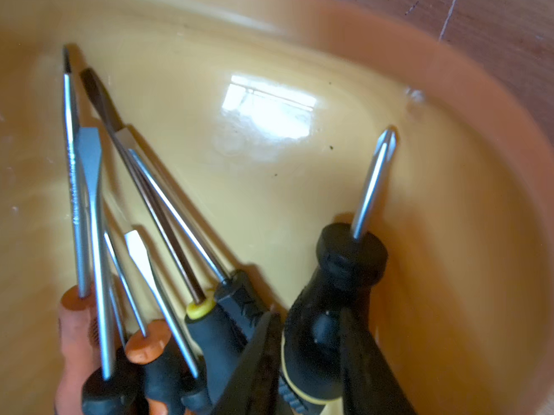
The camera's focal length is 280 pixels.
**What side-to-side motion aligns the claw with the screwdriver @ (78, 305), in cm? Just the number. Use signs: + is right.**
-10.7

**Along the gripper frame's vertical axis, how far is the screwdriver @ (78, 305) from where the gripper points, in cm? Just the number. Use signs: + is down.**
2.2

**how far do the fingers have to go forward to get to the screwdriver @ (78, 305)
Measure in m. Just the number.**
0.026

